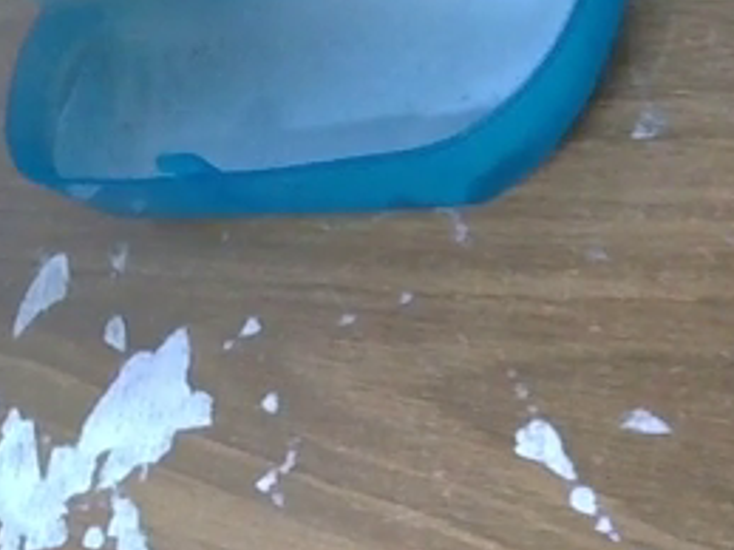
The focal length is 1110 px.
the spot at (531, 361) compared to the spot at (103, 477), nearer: the spot at (531, 361)
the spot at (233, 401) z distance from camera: 236 mm
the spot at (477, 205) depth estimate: 201 mm
